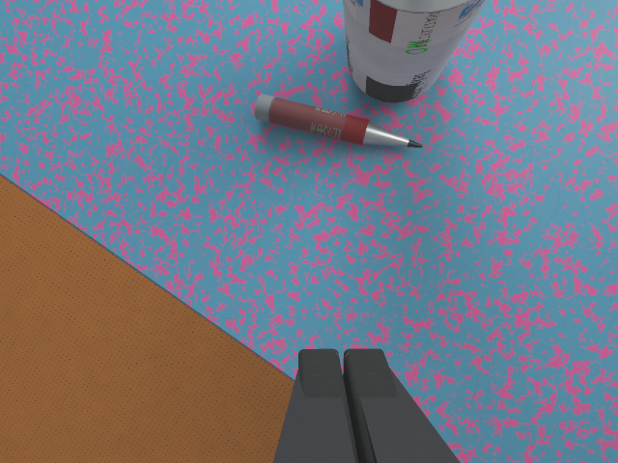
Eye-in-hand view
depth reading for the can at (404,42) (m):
0.161
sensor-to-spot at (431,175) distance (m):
0.263
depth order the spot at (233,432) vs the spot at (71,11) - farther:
spot at (233,432)
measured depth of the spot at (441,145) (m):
0.261
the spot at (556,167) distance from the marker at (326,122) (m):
0.128
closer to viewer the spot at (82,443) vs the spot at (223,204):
spot at (223,204)
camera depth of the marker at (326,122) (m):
0.253
